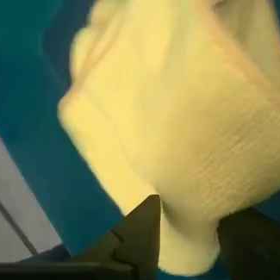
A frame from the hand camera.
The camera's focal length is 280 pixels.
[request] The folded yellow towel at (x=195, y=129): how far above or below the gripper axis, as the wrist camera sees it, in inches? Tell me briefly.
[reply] 1.2 inches up in the tool frame.
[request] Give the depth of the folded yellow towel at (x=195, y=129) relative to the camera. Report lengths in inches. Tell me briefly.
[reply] Its depth is about 3.7 inches.
